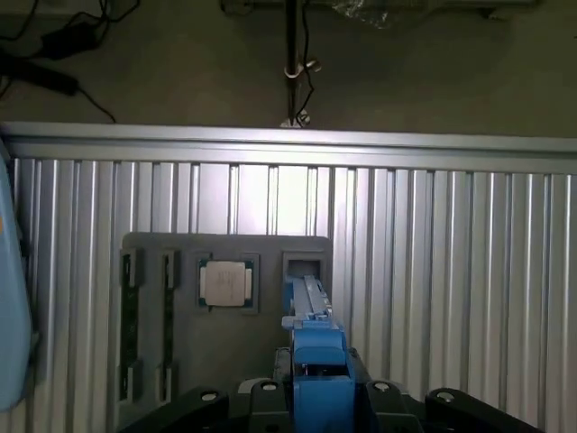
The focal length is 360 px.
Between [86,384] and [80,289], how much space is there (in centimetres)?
9.6

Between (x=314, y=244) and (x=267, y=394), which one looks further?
(x=314, y=244)

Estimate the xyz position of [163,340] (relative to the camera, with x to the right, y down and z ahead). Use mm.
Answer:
(-118, 114, 336)

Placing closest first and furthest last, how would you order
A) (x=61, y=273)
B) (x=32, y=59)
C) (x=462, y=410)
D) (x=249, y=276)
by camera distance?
1. (x=462, y=410)
2. (x=249, y=276)
3. (x=61, y=273)
4. (x=32, y=59)

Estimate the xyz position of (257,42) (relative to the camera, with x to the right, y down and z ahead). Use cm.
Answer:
(-10.3, -60.4, 119.8)

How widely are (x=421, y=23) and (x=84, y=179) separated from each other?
1.231 m

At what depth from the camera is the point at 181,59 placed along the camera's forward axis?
119.3 centimetres

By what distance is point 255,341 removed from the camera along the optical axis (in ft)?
1.136

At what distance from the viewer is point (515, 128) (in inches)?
46.52

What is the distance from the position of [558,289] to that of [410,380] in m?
0.178

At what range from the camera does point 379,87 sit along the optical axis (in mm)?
1173

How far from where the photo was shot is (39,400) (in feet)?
1.159

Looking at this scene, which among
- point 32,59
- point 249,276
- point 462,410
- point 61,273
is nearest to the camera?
point 462,410

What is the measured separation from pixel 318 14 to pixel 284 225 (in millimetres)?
1081

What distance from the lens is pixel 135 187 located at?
0.357 meters

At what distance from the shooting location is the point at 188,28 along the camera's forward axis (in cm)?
119.8

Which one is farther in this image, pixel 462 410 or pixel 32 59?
pixel 32 59

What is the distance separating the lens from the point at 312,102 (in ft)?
3.837

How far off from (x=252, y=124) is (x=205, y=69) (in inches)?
9.84

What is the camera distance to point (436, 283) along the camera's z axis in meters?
0.358

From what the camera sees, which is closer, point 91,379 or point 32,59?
point 91,379

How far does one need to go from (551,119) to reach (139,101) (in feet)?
4.557

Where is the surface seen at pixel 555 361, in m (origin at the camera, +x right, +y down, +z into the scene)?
(0.273, 0.143, 0.357)
